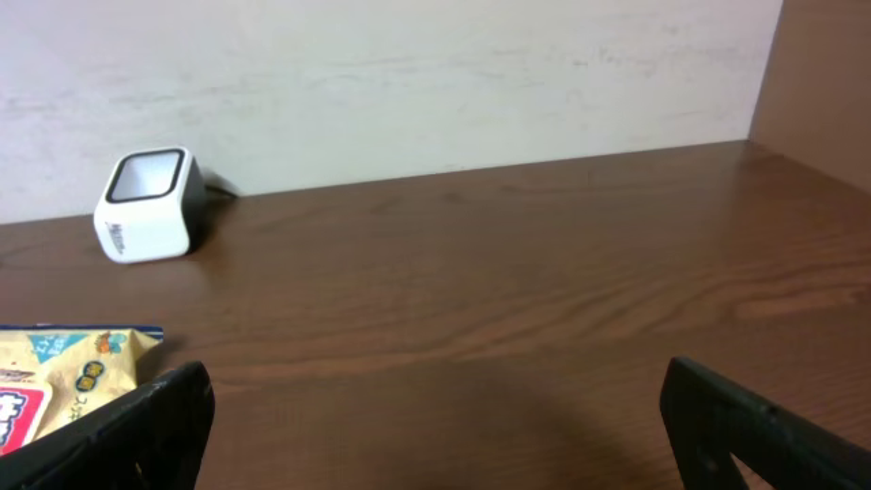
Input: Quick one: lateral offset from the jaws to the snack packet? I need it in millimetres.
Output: 235 left
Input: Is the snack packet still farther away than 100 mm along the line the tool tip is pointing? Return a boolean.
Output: True
